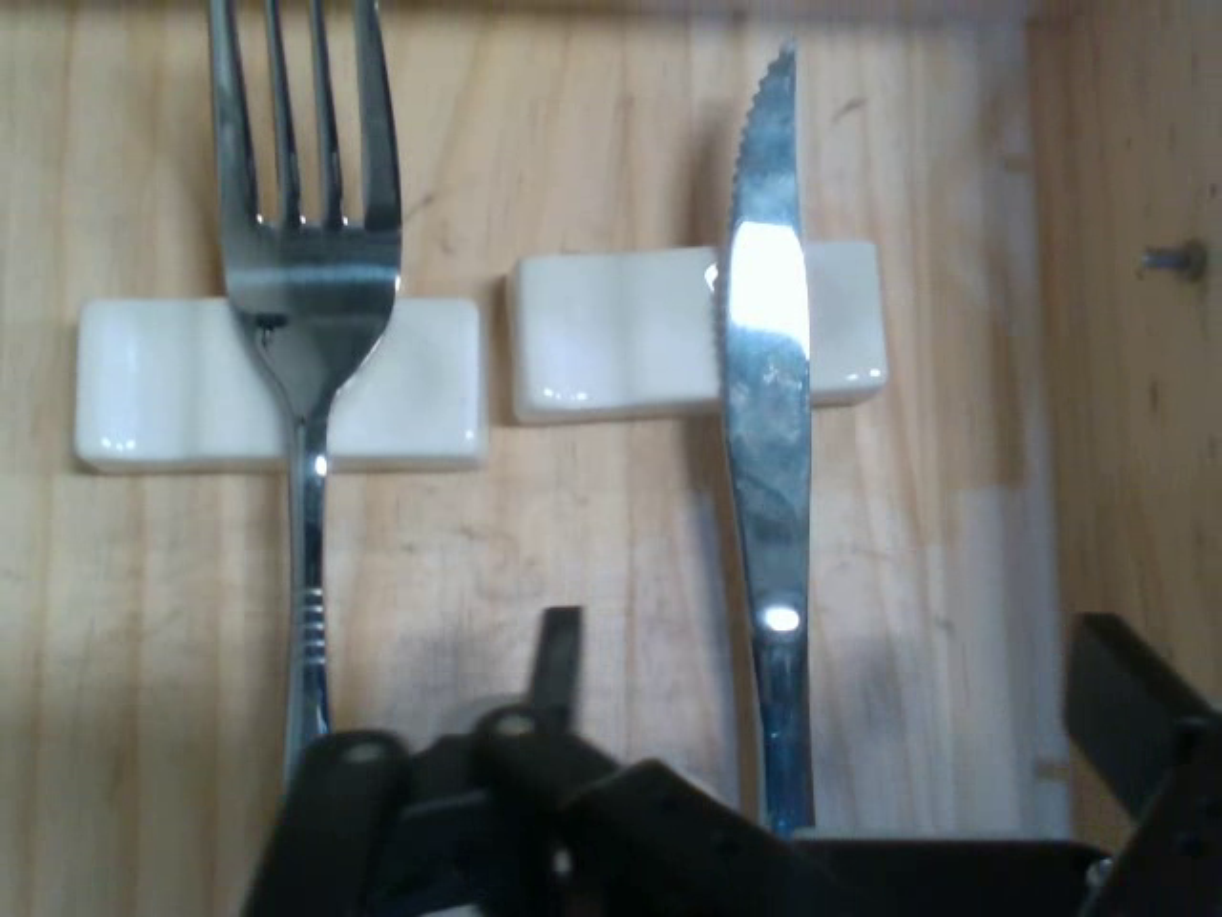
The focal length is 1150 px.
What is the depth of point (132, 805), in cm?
22.0
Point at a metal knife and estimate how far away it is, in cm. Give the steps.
Location: (760, 277)
Edge pixels: (726, 441), (810, 439)
Size in pixels = sqrt((810 - 726)**2 + (441 - 439)**2) = 84 px
Physical size ~ 1.7 cm
Distance from the camera = focal length * physical size / size in pixels = 1150 * 1.7 / 84 = 23.3 cm
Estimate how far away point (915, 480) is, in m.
0.245
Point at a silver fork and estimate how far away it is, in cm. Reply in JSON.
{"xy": [312, 287], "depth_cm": 21.4}
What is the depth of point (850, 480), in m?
0.243
